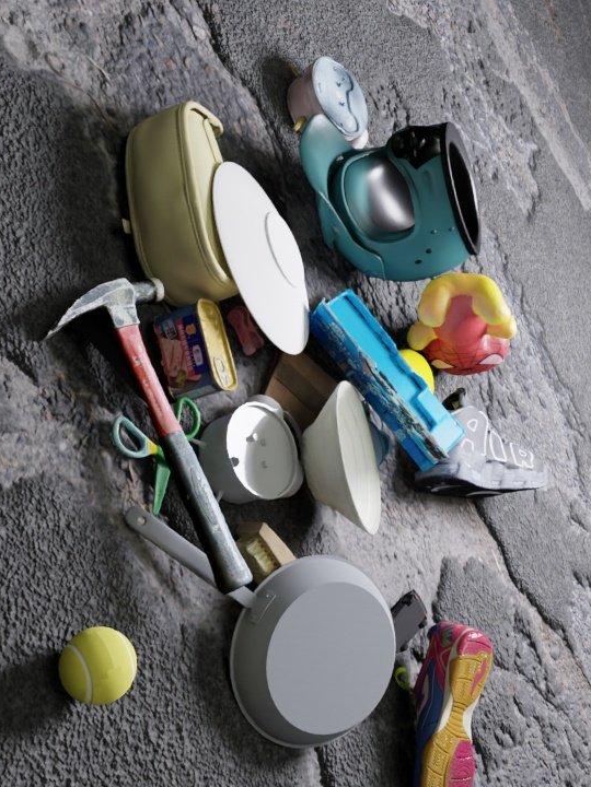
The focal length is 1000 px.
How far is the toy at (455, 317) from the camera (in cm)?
140.1
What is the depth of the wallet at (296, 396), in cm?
120.6
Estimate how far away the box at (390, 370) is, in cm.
124.6
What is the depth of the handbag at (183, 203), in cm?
111.6
